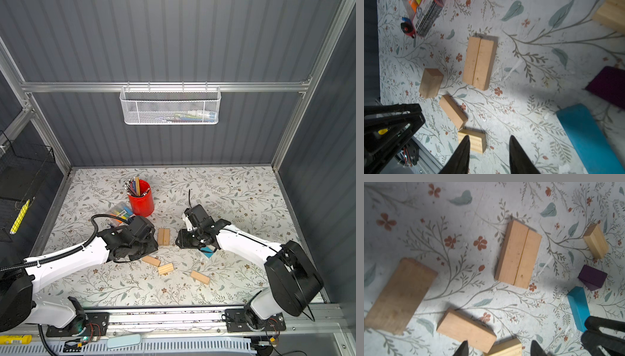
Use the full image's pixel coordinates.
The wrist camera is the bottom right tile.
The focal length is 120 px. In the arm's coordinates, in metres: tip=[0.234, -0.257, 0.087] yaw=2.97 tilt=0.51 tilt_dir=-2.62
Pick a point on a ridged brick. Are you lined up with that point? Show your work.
Ridged brick: at (502, 355)
Where the gripper would land: (475, 311)
Offset right in the image: about 0.035 m
Offset up in the image: about -0.064 m
Image right, in the arm's axes = (cos(yaw), sin(yaw)) = (cos(2.97), sin(2.97)) = (-0.985, 0.171)
Image up, in the arm's axes = (-sin(yaw), cos(yaw)) = (-0.171, -0.985)
Move = offset right * image right + offset up * image up = 0.035 * (-0.985, 0.171) + (-0.064) * (-0.171, -0.985) = (-0.024, 0.069) m
New position = tip + move = (0.234, -0.257) + (-0.024, 0.069) = (0.210, -0.188) m
Length of the move = sqrt((-0.024)^2 + 0.069^2) = 0.073 m
Lined up (within 0.02 m)? 0.073 >= 0.02, so no
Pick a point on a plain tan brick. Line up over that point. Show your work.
Plain tan brick: at (466, 329)
Where the gripper would land: (475, 311)
Offset right in the image: about -0.016 m
Offset up in the image: about -0.015 m
Image right, in the arm's axes = (cos(yaw), sin(yaw)) = (cos(2.97), sin(2.97)) = (-0.985, 0.171)
Image up, in the arm's axes = (-sin(yaw), cos(yaw)) = (-0.171, -0.985)
Move = offset right * image right + offset up * image up = -0.016 * (-0.985, 0.171) + (-0.015) * (-0.171, -0.985) = (0.018, 0.012) m
New position = tip + move = (0.234, -0.257) + (0.018, 0.012) = (0.252, -0.245) m
Length of the move = sqrt(0.018^2 + 0.012^2) = 0.022 m
Lined up already (within 0.02 m)? 0.022 >= 0.02, so no
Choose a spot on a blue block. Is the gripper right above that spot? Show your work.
Blue block: at (579, 307)
Where the gripper would land: (475, 311)
Offset right in the image: about 0.193 m
Offset up in the image: about -0.019 m, ignoring height (the point only appears above the landing spot because of the viewpoint)
Image right, in the arm's axes = (cos(yaw), sin(yaw)) = (cos(2.97), sin(2.97)) = (-0.985, 0.171)
Image up, in the arm's axes = (-sin(yaw), cos(yaw)) = (-0.171, -0.985)
Move = offset right * image right + offset up * image up = 0.193 * (-0.985, 0.171) + (-0.019) * (-0.171, -0.985) = (-0.187, 0.052) m
New position = tip + move = (0.234, -0.257) + (-0.187, 0.052) = (0.047, -0.205) m
Length of the move = sqrt((-0.187)^2 + 0.052^2) = 0.194 m
Lined up (within 0.02 m)? 0.194 >= 0.02, so no
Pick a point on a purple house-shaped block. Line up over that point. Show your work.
Purple house-shaped block: at (592, 278)
Where the gripper would land: (475, 311)
Offset right in the image: about 0.222 m
Offset up in the image: about 0.032 m
Image right, in the arm's axes = (cos(yaw), sin(yaw)) = (cos(2.97), sin(2.97)) = (-0.985, 0.171)
Image up, in the arm's axes = (-sin(yaw), cos(yaw)) = (-0.171, -0.985)
Move = offset right * image right + offset up * image up = 0.222 * (-0.985, 0.171) + 0.032 * (-0.171, -0.985) = (-0.224, 0.006) m
New position = tip + move = (0.234, -0.257) + (-0.224, 0.006) = (0.010, -0.251) m
Length of the move = sqrt((-0.224)^2 + 0.006^2) = 0.224 m
Lined up already (within 0.02 m)? 0.224 >= 0.02, so no
